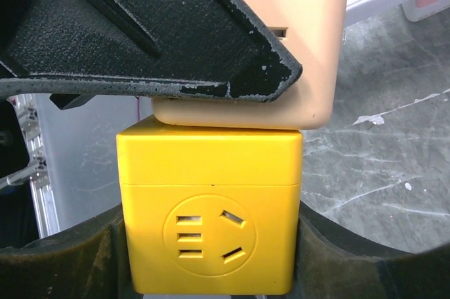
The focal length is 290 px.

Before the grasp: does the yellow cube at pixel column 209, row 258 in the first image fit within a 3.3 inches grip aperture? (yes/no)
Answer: Yes
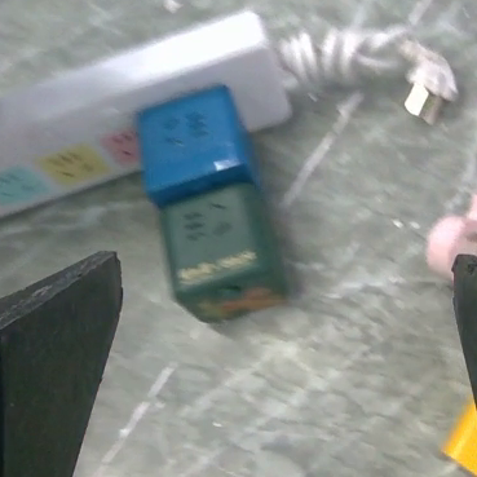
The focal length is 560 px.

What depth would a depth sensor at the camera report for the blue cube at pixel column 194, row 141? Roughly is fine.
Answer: Depth: 12 inches.
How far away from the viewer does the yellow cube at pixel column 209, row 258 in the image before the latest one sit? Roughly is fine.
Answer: About 4 inches.
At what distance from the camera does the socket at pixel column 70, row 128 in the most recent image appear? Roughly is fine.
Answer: It's roughly 13 inches from the lens.
